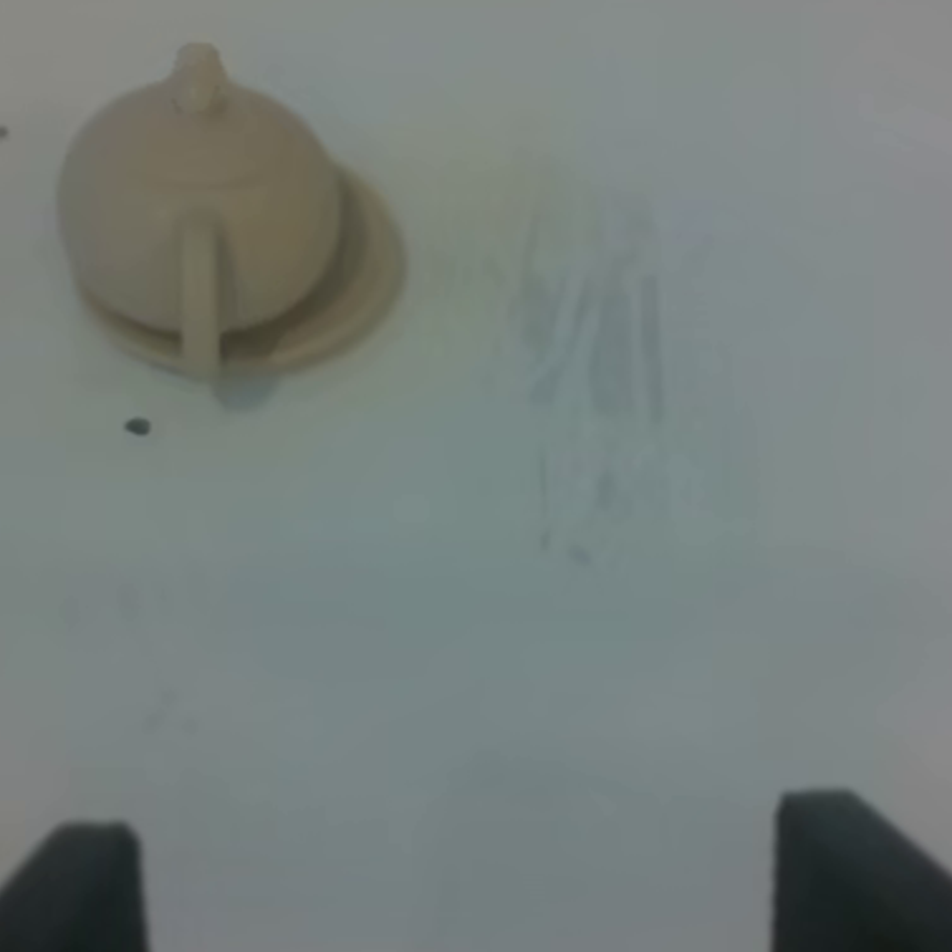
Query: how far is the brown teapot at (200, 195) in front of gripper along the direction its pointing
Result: 13.8 in
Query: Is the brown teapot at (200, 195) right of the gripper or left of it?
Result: Left
